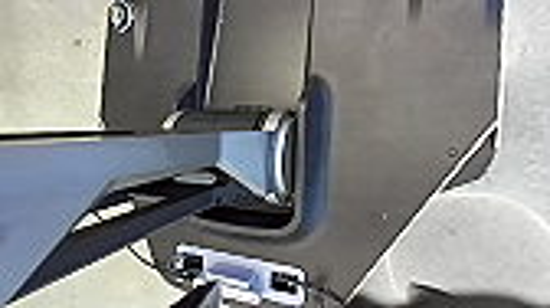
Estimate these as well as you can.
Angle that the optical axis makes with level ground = 68°
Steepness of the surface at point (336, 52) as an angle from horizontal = 10°
